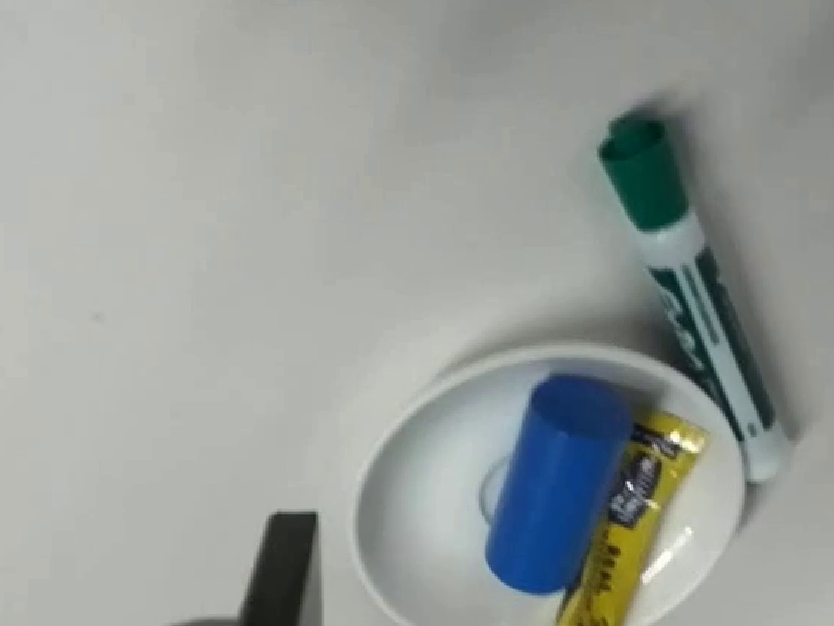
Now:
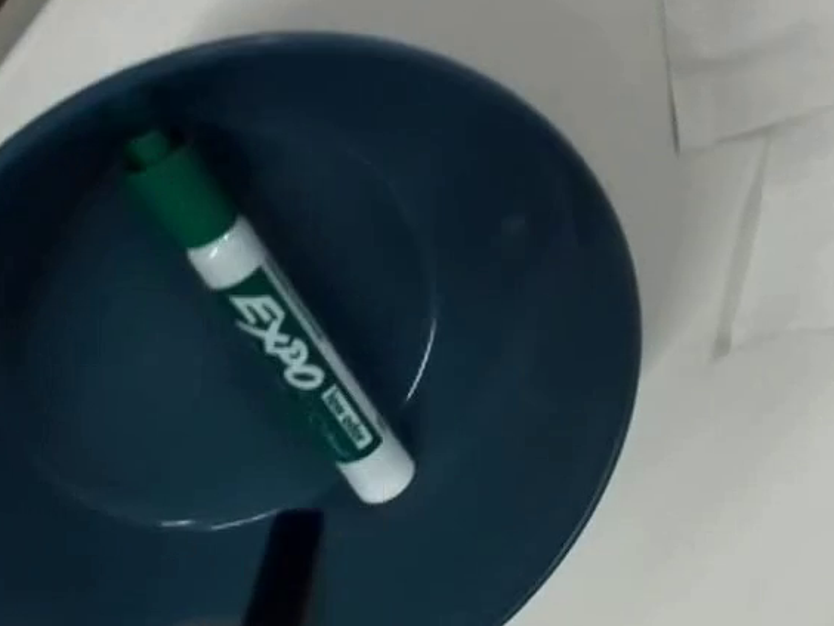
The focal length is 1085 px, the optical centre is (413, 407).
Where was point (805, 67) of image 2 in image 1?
out of view
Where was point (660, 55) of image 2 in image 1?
out of view
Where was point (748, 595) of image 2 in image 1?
out of view
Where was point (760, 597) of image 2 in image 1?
out of view
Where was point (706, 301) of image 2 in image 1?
out of view
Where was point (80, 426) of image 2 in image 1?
out of view
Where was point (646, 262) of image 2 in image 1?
out of view
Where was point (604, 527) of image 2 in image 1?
out of view
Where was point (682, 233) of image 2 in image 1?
out of view
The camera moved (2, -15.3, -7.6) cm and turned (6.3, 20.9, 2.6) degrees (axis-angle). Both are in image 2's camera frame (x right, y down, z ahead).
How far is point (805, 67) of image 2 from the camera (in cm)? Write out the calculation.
In image 1: out of view, so can't triangulate
Estimated depth ≈ 32.8 cm
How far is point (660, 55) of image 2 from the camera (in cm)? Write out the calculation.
In image 1: out of view, so can't triangulate
Estimated depth ≈ 30.9 cm
